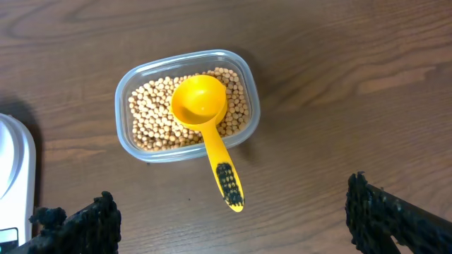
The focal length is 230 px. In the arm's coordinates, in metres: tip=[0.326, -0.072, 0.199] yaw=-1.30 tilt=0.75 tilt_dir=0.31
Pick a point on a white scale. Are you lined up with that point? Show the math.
White scale: pixel (18, 149)
Spot straight below the gripper: (228, 205)
Offset right in the picture ~ -0.276 m
Offset up in the picture ~ 0.065 m
Picture right, in the arm's axes = (cos(yaw), sin(yaw)) = (cos(-1.30), sin(-1.30)) = (0.267, -0.964)
Picture up, in the arm's axes = (-sin(yaw), cos(yaw)) = (0.964, 0.267)
Move = offset right * picture right + offset up * picture up = -0.276 * (0.267, -0.964) + 0.065 * (0.964, 0.267) = (-0.011, 0.283) m
Goal = tip + move = (0.326, -0.072) + (-0.011, 0.283) = (0.315, 0.211) m
Length of the move = sqrt((-0.011)**2 + 0.283**2) = 0.283 m
Lined up (within 0.02 m)? 0.283 >= 0.02, so no
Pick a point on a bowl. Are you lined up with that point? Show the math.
Bowl: pixel (184, 64)
Spot straight below the gripper: (228, 205)
Offset right in the picture ~ -0.055 m
Offset up in the picture ~ 0.163 m
Picture right, in the arm's axes = (cos(yaw), sin(yaw)) = (cos(-1.30), sin(-1.30)) = (0.267, -0.964)
Picture up, in the arm's axes = (-sin(yaw), cos(yaw)) = (0.964, 0.267)
Move = offset right * picture right + offset up * picture up = -0.055 * (0.267, -0.964) + 0.163 * (0.964, 0.267) = (0.142, 0.097) m
Goal = tip + move = (0.326, -0.072) + (0.142, 0.097) = (0.468, 0.025) m
Length of the move = sqrt(0.142**2 + 0.097**2) = 0.172 m
Lined up (within 0.02 m)? 0.172 >= 0.02, so no
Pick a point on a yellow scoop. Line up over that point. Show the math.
Yellow scoop: pixel (198, 99)
Spot straight below the gripper: (228, 205)
Offset right in the picture ~ -0.038 m
Offset up in the picture ~ 0.123 m
Picture right, in the arm's axes = (cos(yaw), sin(yaw)) = (cos(-1.30), sin(-1.30)) = (0.267, -0.964)
Picture up, in the arm's axes = (-sin(yaw), cos(yaw)) = (0.964, 0.267)
Move = offset right * picture right + offset up * picture up = -0.038 * (0.267, -0.964) + 0.123 * (0.964, 0.267) = (0.108, 0.069) m
Goal = tip + move = (0.326, -0.072) + (0.108, 0.069) = (0.434, -0.003) m
Length of the move = sqrt(0.108**2 + 0.069**2) = 0.128 m
Lined up to begin with (within 0.02 m)? 0.128 >= 0.02, so no
